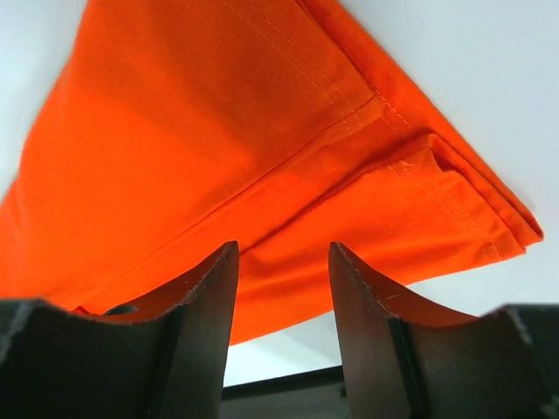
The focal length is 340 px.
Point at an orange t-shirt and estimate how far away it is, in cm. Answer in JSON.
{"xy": [217, 131], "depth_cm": 17.4}
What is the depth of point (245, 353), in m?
0.364
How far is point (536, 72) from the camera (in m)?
0.133
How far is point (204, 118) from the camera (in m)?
0.170
